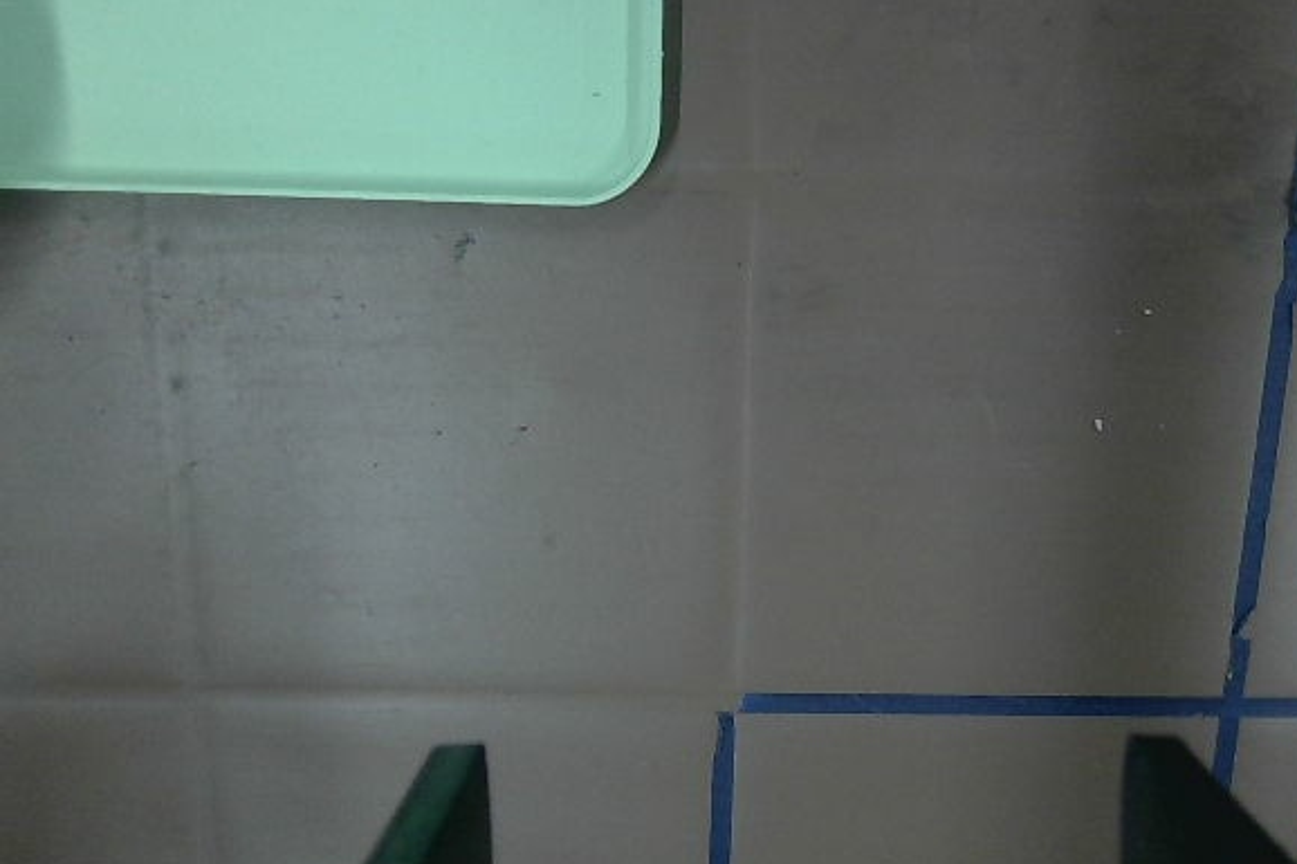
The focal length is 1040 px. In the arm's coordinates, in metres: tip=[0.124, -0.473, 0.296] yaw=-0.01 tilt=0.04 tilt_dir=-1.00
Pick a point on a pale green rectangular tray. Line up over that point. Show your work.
Pale green rectangular tray: pixel (326, 23)
Where the gripper would land: (741, 433)
Gap right in the image: about -0.162 m
Gap up in the image: about 0.172 m
Image right, in the arm's axes = (cos(yaw), sin(yaw)) = (cos(-0.01), sin(-0.01)) = (1.000, -0.010)
Image up, in the arm's axes = (-sin(yaw), cos(yaw)) = (0.010, 1.000)
Move = gap right * image right + gap up * image up = -0.162 * (1.000, -0.010) + 0.172 * (0.010, 1.000) = (-0.160, 0.174) m
Target = tip + move = (0.124, -0.473) + (-0.160, 0.174) = (-0.036, -0.299) m
Length of the move = sqrt((-0.160)^2 + 0.174^2) = 0.236 m
Lined up before moving (within 0.02 m)? 0.236 >= 0.02, so no
